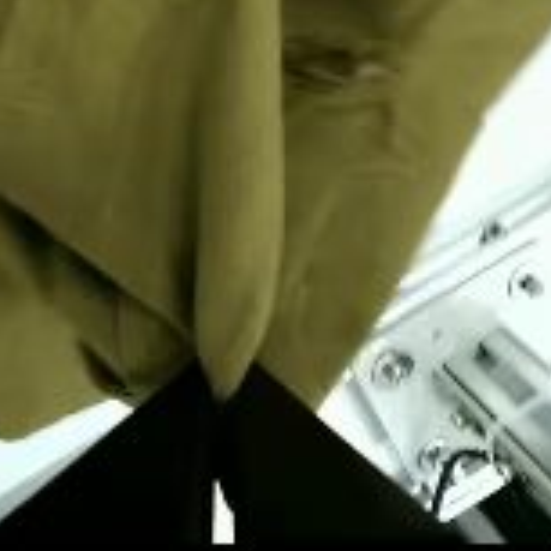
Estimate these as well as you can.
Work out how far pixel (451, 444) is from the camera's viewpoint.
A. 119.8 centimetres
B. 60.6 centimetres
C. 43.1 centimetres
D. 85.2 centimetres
C. 43.1 centimetres
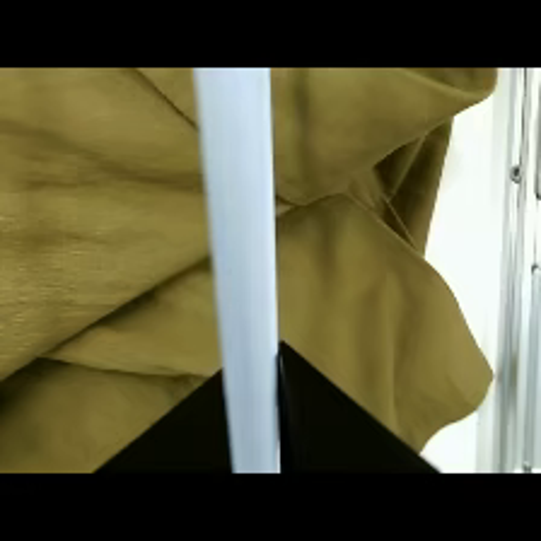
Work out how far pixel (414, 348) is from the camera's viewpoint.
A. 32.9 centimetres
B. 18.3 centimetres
A. 32.9 centimetres
